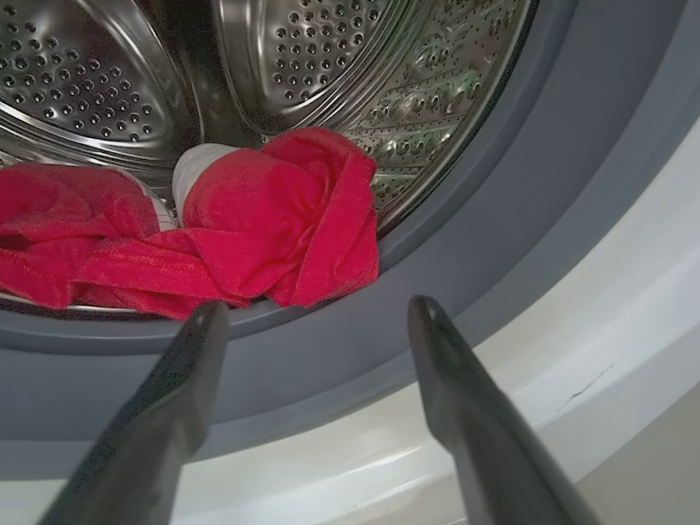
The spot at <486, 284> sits 0.218 m from the camera.
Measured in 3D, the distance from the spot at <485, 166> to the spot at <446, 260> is 0.053 m.
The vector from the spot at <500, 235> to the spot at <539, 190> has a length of 0.027 m.
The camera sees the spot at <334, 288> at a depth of 0.227 m.
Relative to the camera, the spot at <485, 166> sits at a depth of 0.243 m.
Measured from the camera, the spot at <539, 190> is 0.212 m away.
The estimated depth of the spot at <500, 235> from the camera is 0.224 m.
